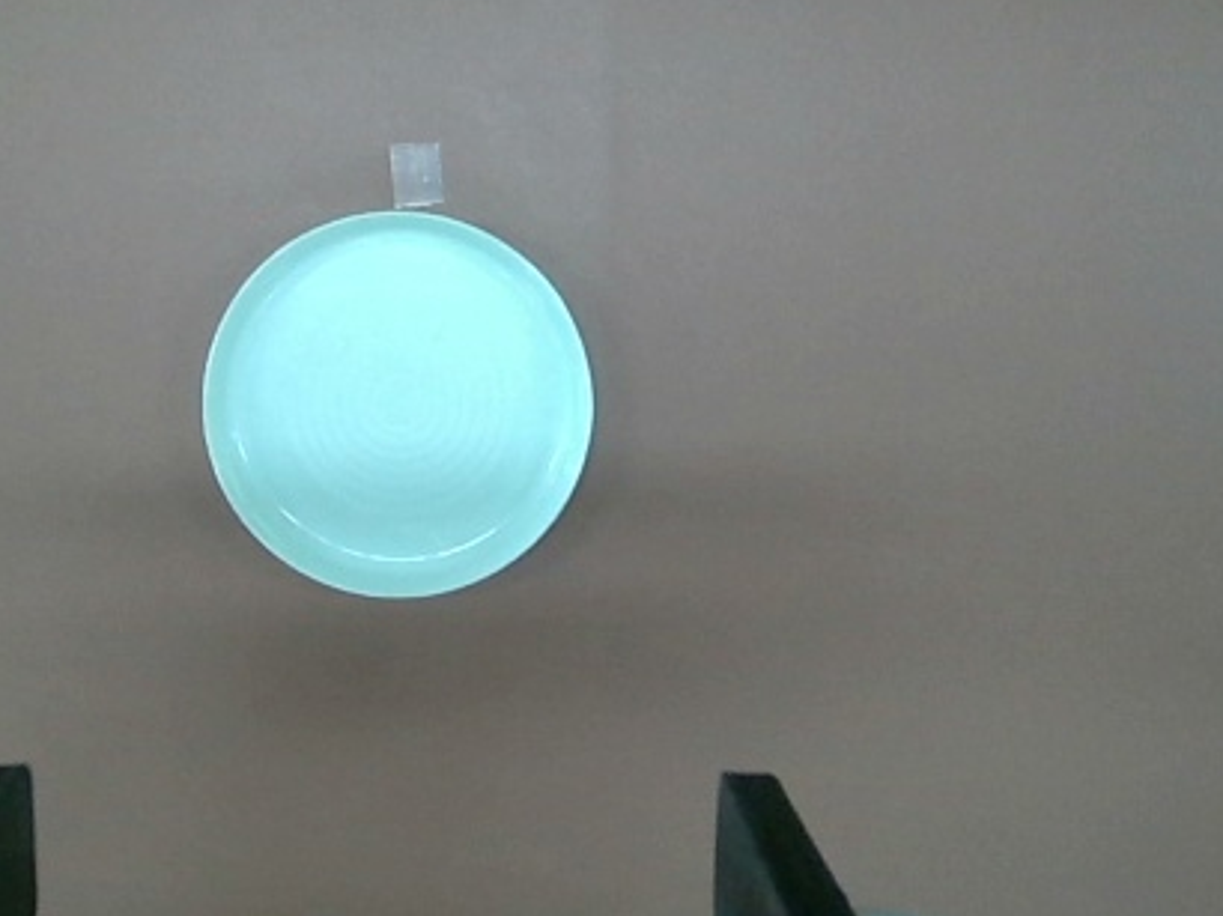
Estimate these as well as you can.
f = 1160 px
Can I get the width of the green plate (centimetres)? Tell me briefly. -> Best guess: 18.6 cm.
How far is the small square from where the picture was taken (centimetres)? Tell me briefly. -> About 56.1 cm.
